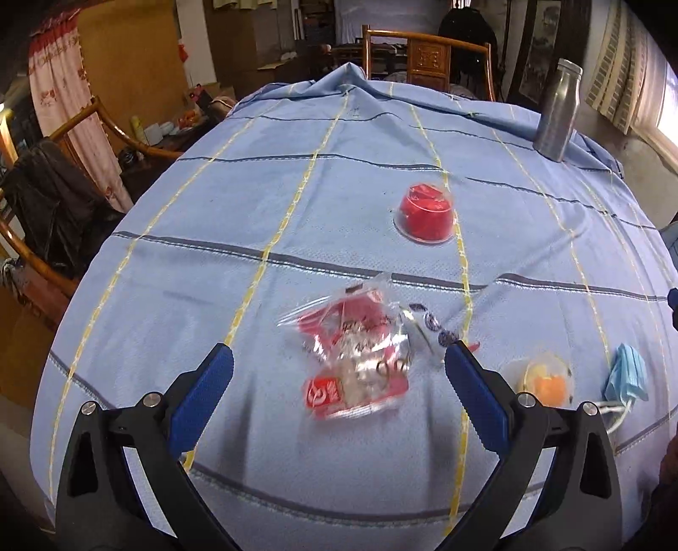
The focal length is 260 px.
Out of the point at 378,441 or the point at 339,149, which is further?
the point at 339,149

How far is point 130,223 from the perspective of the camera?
23.7cm

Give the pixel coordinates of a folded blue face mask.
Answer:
[627,377]

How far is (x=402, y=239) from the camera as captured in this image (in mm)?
213

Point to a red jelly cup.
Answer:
[425, 214]

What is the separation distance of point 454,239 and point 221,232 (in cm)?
21.2

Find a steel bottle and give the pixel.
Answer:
(557, 110)

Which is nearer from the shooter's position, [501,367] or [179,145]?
[501,367]

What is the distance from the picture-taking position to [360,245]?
0.21 m

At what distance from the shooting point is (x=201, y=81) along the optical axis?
1.60 m

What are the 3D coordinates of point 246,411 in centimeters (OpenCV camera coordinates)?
(-5.5, 8.3, 13.2)

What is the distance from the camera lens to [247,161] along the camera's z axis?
0.31m

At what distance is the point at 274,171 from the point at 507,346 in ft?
0.96

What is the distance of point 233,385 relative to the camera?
142 mm

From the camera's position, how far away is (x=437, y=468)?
10.8 cm

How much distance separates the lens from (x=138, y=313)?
16.8 centimetres

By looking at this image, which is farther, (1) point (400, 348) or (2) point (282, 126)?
(2) point (282, 126)

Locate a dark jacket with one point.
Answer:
(51,199)

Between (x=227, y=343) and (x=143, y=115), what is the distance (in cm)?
211.8

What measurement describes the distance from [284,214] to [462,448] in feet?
0.77

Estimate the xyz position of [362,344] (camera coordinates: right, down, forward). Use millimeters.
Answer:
(10, 33, 115)
